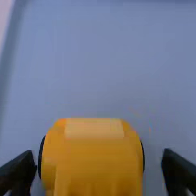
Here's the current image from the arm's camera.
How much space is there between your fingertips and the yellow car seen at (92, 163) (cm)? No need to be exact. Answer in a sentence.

From the fingertips, the distance to the yellow car seen at (92, 163) comes to 3 cm.

